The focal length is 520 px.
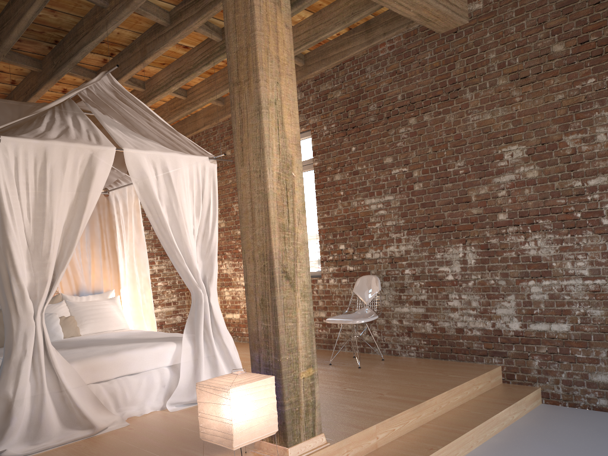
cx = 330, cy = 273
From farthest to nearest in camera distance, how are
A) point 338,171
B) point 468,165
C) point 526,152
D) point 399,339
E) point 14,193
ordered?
point 338,171, point 399,339, point 468,165, point 526,152, point 14,193

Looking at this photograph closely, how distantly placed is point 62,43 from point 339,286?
380 centimetres

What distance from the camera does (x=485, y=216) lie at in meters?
4.85

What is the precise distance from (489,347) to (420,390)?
1.07 m

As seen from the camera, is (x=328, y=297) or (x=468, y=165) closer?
(x=468, y=165)

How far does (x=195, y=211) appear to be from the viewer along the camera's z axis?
4585mm

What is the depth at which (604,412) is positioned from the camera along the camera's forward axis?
4263mm

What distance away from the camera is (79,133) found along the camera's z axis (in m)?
4.01

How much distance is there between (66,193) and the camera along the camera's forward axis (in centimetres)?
376

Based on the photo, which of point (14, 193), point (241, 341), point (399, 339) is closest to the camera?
point (14, 193)

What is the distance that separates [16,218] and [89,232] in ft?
8.72

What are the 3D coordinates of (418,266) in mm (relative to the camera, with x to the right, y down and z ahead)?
(912, -72, 5380)

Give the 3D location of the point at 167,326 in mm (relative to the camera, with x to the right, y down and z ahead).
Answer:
(-2525, 834, 8156)

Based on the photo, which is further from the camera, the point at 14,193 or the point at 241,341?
the point at 241,341

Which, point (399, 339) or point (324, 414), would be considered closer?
point (324, 414)

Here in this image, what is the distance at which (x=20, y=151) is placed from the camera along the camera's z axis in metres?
3.54

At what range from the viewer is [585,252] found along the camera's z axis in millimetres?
4289

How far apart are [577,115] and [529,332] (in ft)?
6.12

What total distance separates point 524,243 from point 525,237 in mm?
48

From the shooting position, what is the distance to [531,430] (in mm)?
3991

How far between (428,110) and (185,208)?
8.33 ft

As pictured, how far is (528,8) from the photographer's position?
445 centimetres

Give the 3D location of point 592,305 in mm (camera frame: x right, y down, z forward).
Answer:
(2144, 262, 4270)
